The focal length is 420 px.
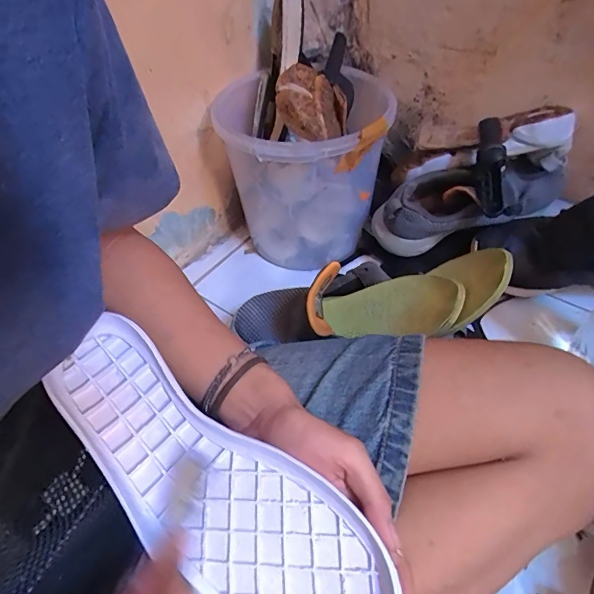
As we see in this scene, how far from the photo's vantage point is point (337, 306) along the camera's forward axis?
56.9 centimetres

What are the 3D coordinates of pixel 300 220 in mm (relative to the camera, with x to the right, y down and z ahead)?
(6, -115, 625)

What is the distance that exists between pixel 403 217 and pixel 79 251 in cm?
42.8

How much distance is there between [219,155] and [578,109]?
1.703 feet

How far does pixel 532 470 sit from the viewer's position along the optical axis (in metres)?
0.277

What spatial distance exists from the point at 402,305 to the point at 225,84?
0.399 meters

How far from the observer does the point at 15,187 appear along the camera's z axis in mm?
203

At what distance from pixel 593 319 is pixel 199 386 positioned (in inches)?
21.37

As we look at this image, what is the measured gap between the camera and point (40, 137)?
213 millimetres

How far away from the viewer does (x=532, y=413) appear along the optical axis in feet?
0.937

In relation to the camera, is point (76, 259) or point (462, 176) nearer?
point (76, 259)

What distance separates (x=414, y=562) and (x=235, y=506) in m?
0.119

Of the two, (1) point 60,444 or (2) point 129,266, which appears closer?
(1) point 60,444

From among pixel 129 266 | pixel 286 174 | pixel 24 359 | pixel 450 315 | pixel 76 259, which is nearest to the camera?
pixel 24 359

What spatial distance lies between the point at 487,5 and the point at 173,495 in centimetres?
69.2

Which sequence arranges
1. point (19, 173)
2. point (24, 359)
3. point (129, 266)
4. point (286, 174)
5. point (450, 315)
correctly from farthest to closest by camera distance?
point (286, 174) → point (450, 315) → point (129, 266) → point (24, 359) → point (19, 173)

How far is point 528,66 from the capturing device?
0.592m

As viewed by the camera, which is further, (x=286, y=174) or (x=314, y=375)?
(x=286, y=174)

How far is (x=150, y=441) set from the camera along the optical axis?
287mm

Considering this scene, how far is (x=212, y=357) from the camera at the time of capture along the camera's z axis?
0.326 m

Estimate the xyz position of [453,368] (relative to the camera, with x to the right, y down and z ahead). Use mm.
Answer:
(121, 55, 323)

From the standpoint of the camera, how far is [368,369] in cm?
33.4

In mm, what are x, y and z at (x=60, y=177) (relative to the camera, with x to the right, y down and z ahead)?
(-130, -66, 230)
